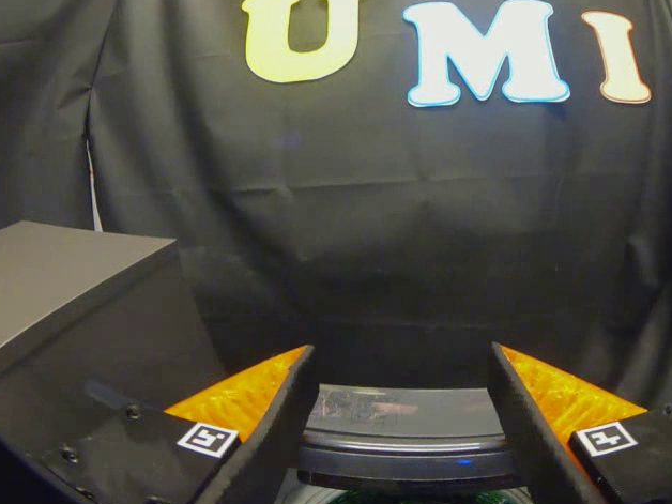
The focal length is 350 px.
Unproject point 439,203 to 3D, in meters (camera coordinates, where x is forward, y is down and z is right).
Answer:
(0.720, -0.117, 0.219)

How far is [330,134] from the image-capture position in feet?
2.426

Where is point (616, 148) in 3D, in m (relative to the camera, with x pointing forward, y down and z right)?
(0.599, -0.274, 0.656)

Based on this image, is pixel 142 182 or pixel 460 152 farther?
pixel 142 182

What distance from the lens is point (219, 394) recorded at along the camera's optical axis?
4.41 inches

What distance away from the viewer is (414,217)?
741 mm

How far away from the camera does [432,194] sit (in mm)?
719

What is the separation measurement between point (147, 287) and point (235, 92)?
2.247 feet

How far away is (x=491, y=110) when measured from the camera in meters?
0.633

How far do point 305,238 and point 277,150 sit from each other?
24.0cm

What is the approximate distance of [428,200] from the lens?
2.376 feet

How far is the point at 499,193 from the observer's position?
0.684 meters

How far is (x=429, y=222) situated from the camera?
735 millimetres

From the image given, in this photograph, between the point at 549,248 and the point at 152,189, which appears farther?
the point at 152,189

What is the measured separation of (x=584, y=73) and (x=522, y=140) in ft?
0.878

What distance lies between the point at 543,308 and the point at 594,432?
83.8cm

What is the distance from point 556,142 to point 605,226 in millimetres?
279

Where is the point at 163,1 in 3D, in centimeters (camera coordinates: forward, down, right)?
(65.4, -77.1, -56.7)

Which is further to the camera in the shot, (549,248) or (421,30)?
(549,248)

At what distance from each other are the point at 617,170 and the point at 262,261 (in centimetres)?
91.8

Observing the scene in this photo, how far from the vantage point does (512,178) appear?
0.668 m
